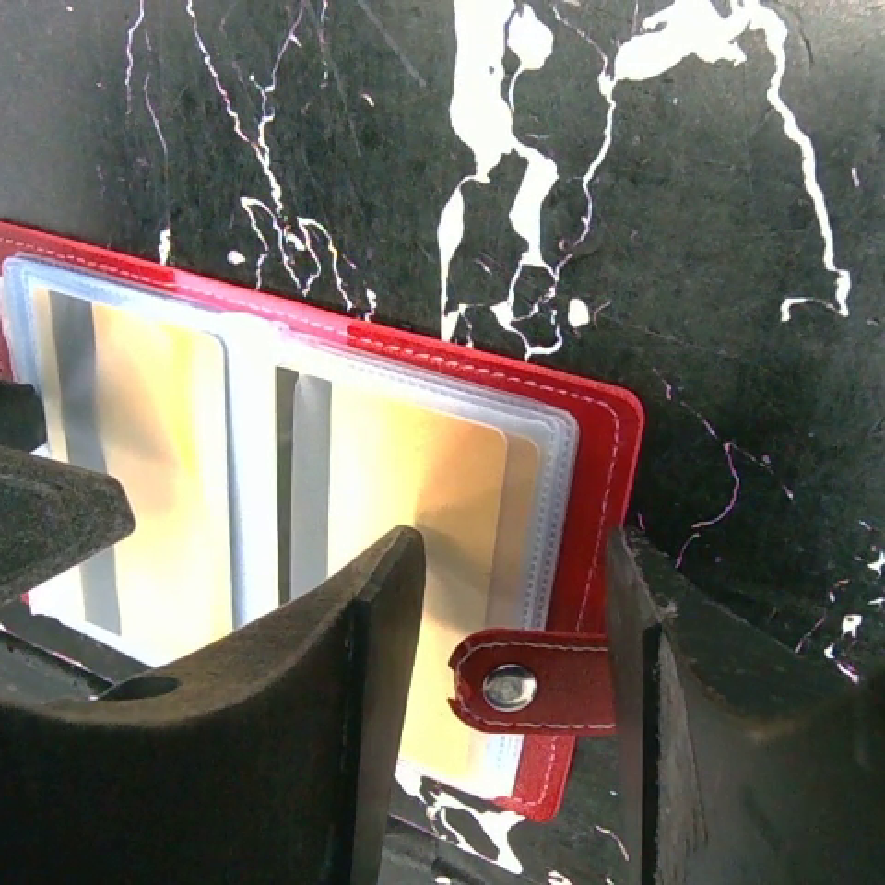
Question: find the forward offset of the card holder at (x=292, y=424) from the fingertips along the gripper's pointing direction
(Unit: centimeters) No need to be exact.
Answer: I'd say 3 centimeters.

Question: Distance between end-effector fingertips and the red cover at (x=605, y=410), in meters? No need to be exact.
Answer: 0.03 meters from the fingertips.

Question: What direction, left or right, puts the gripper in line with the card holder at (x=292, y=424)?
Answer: Left, judging by the image.

